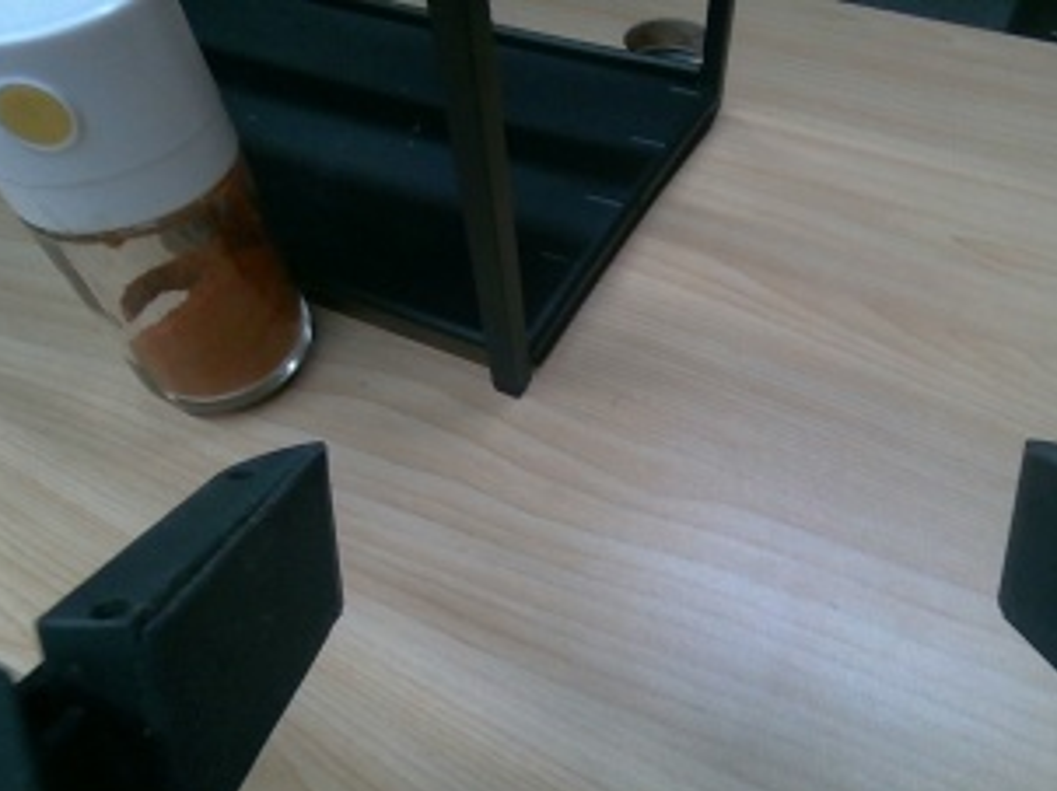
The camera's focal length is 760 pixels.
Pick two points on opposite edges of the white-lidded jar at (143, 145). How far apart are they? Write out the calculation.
Actual size ≈ 5.6 cm
Edge pixels: (36, 226), (216, 91)
Size in pixels = √((216 − 36)² + (226 − 91)²) = 225 px
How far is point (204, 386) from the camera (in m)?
0.243
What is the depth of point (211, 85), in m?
0.198
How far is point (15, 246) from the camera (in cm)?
31.4
